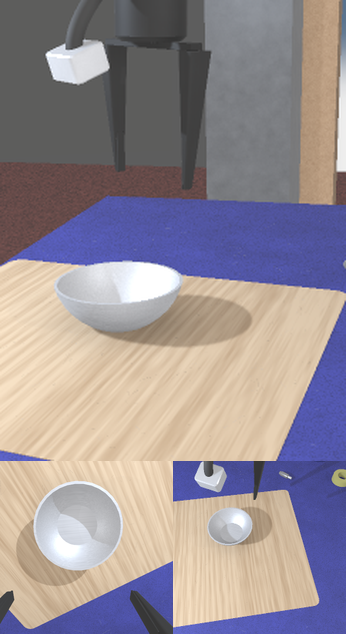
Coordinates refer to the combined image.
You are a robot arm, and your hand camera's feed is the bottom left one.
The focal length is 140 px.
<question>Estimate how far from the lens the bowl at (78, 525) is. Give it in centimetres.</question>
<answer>Roughly 21.7 cm from the viewpoint.</answer>
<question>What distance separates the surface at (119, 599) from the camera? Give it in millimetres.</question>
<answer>274 mm from the camera.</answer>
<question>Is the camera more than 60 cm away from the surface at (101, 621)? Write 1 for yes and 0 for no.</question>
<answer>0</answer>
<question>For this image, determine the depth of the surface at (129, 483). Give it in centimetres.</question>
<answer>21.2 cm or so.</answer>
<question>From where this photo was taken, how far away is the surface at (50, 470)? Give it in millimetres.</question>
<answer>The depth is 193 mm.</answer>
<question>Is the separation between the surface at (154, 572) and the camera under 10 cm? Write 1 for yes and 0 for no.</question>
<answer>0</answer>
